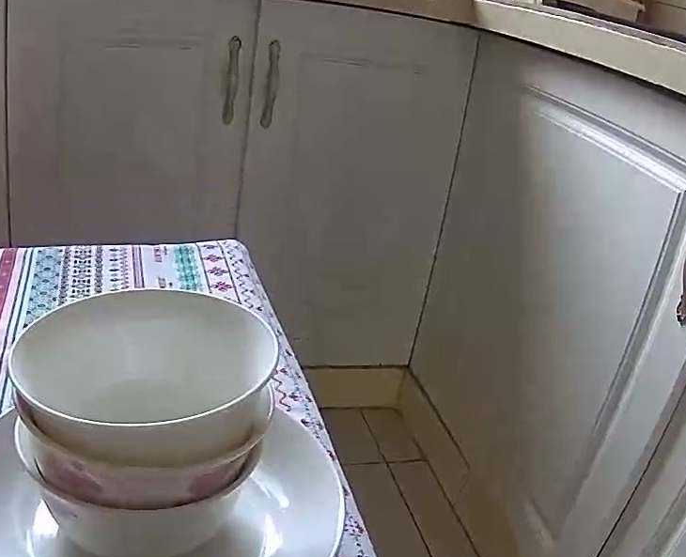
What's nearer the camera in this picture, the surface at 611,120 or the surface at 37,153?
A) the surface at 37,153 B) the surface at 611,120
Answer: B)
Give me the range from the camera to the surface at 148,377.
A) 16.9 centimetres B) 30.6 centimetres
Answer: B)
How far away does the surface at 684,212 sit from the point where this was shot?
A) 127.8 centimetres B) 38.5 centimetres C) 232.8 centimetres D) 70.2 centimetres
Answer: D)
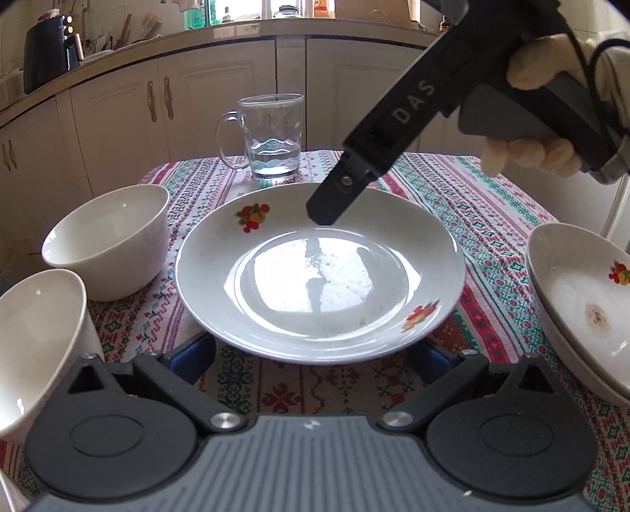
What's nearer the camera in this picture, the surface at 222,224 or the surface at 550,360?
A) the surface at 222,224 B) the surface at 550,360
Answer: B)
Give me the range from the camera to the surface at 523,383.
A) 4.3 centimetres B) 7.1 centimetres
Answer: B)
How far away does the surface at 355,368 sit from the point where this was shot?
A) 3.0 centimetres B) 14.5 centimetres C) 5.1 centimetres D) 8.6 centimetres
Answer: B)
